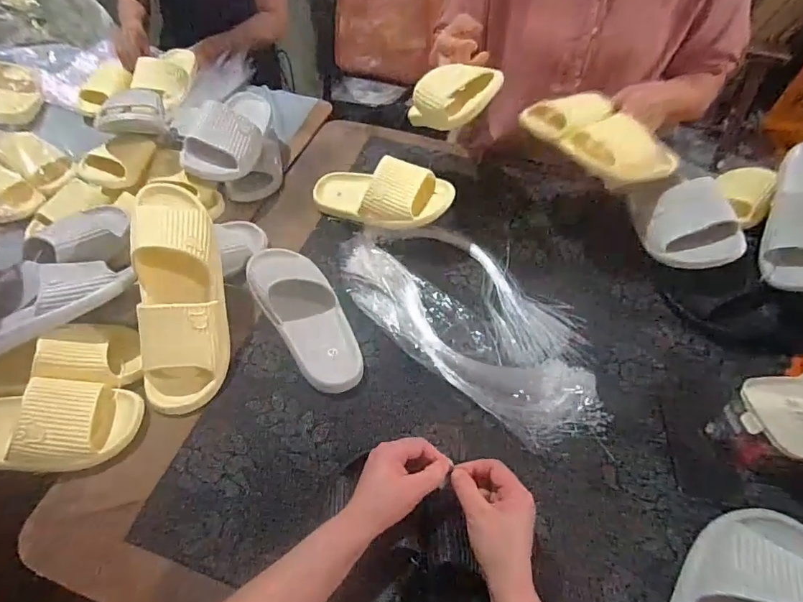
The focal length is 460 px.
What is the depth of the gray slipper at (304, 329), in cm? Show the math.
Edge pixels: (264, 249), (353, 388)
Actual size parallel to the image plane ≈ 23.8 cm
Size in the image = √((353 − 264)² + (388 − 249)²) = 165 px
Depth = focal length × actual size ÷ size in the image = 460 × 23.8 ÷ 165 = 66.4 cm
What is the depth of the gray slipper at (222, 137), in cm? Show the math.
Edge pixels: (180, 142), (264, 142)
Actual size parallel to the image plane ≈ 15.0 cm
Size in the image = 264 − 180 = 84 px
Depth = focal length × actual size ÷ size in the image = 460 × 15.0 ÷ 84 = 82.1 cm
